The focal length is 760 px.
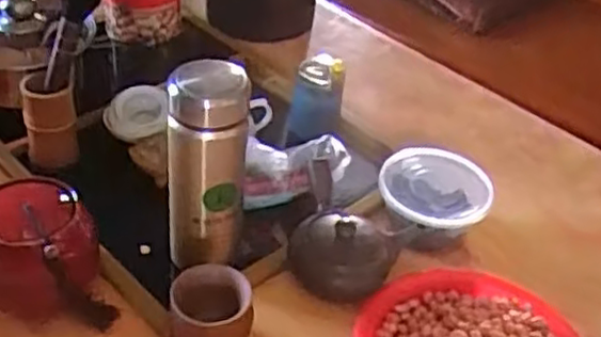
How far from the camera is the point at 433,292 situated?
694 mm

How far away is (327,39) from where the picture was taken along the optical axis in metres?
0.955

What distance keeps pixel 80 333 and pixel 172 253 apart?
0.108 metres

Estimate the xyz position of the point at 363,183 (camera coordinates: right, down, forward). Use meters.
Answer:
(0.067, 0.017, 0.817)

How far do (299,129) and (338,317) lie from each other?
244 mm

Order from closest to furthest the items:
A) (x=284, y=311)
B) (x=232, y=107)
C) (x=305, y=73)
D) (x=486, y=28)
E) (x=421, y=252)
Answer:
1. (x=232, y=107)
2. (x=284, y=311)
3. (x=421, y=252)
4. (x=305, y=73)
5. (x=486, y=28)

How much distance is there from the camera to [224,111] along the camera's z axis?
59.6cm

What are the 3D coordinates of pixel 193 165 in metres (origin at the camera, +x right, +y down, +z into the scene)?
(-0.088, -0.002, 0.626)

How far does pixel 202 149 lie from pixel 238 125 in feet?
0.118

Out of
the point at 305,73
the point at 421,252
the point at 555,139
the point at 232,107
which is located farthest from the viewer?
the point at 555,139

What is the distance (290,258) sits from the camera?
0.684 metres

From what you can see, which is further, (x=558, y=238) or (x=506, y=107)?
(x=506, y=107)

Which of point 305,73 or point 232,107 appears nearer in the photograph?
point 232,107

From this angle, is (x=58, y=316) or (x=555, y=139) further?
(x=555, y=139)

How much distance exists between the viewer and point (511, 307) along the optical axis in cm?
67.5

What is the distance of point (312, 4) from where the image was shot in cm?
104.8

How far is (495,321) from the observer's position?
648 millimetres

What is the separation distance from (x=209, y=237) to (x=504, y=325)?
0.263 meters

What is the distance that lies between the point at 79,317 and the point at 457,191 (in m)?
0.382

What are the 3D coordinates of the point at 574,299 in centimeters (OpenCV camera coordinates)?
(25.6, 12.2, 71.8)

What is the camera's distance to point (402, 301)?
2.256ft

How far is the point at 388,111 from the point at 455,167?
0.536 ft

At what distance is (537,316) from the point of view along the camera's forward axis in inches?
26.49
